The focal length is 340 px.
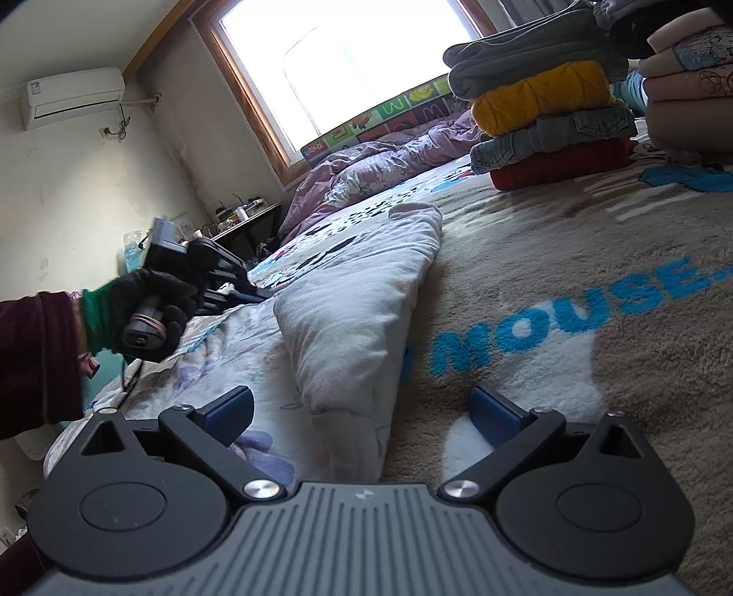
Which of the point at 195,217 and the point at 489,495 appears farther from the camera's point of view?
the point at 195,217

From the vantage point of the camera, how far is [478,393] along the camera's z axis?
4.84 inches

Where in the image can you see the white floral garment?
(347, 312)

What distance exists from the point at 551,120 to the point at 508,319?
0.292 m

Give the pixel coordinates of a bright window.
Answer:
(347,60)

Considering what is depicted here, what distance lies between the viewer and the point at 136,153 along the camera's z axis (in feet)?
6.176

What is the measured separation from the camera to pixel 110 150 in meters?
1.698

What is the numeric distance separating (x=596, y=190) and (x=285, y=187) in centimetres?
204.0

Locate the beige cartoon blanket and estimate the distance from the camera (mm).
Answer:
[595,284], 144 mm

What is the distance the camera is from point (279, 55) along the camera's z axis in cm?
164.7

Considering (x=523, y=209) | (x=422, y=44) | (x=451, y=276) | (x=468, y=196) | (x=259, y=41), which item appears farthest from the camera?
(x=259, y=41)

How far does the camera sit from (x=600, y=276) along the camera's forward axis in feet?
0.481

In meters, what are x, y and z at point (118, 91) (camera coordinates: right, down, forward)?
(-1.784, -1.599, 1.621)

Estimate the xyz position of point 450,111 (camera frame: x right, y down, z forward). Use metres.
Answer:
(0.447, -1.008, 1.488)

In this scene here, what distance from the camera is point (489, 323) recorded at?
6.67 inches

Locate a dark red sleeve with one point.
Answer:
(32,362)

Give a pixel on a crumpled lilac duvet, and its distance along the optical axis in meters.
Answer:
[366, 170], 1.462 meters

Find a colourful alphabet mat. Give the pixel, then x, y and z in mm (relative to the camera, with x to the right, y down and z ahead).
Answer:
[390, 115], at (146, -1028, 1595)

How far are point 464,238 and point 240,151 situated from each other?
2172mm

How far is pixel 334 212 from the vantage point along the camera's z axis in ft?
4.966

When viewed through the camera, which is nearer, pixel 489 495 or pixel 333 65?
pixel 489 495

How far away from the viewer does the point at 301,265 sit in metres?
0.669

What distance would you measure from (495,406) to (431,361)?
0.062m
